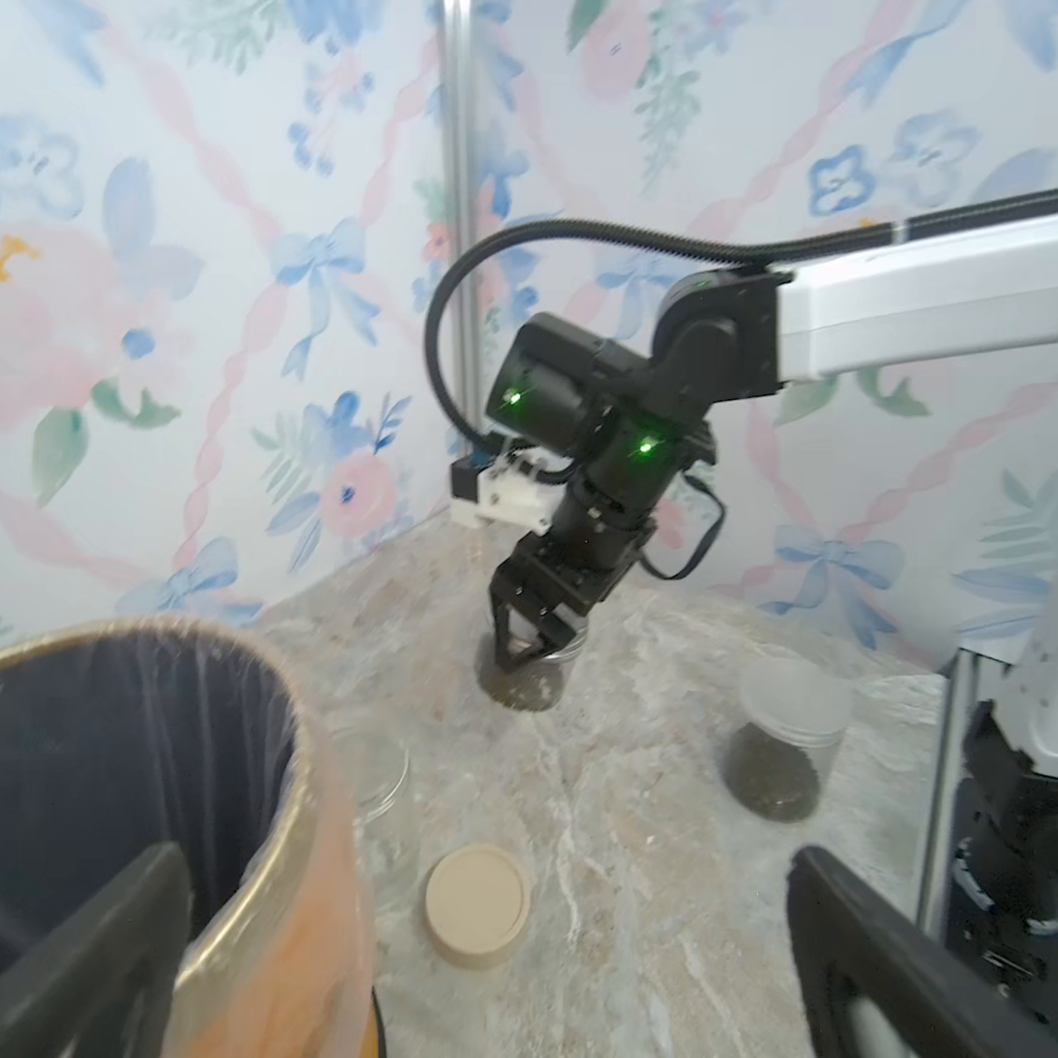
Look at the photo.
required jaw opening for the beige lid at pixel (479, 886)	77 mm.
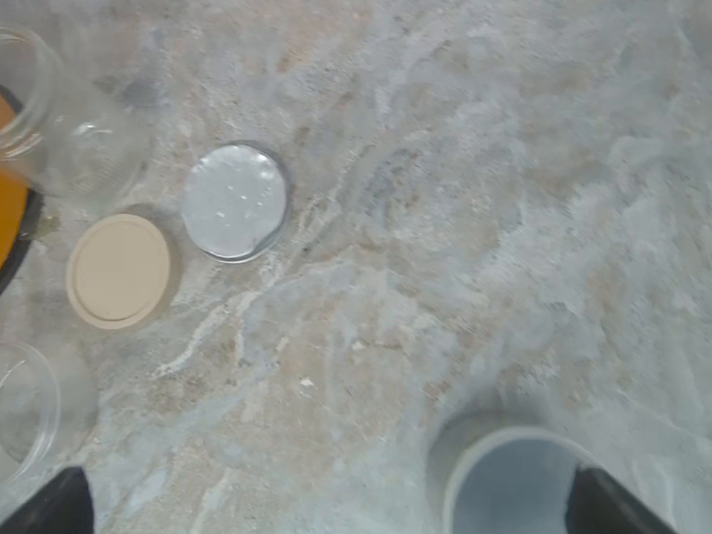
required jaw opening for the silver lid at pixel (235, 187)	85 mm.
